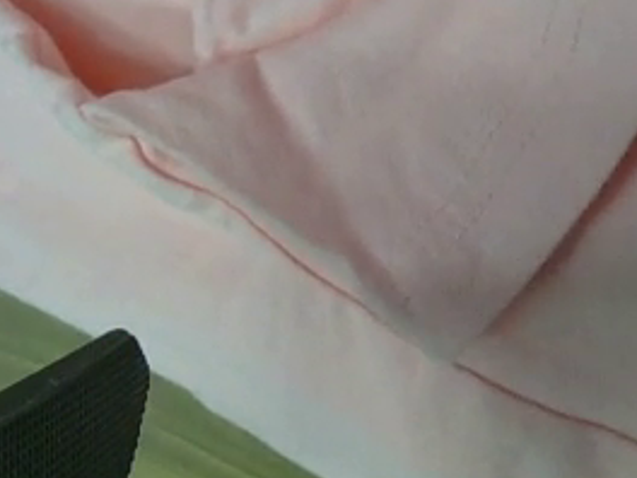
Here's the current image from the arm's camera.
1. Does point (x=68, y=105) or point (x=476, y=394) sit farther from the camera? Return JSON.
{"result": "point (x=68, y=105)"}
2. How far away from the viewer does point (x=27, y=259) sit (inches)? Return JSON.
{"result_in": 11.8}
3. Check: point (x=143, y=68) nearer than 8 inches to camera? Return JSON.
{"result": false}
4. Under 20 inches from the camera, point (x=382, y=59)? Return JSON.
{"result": true}
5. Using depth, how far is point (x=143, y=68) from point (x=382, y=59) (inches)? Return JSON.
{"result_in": 2.8}
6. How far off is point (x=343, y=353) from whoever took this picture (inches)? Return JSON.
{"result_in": 9.0}
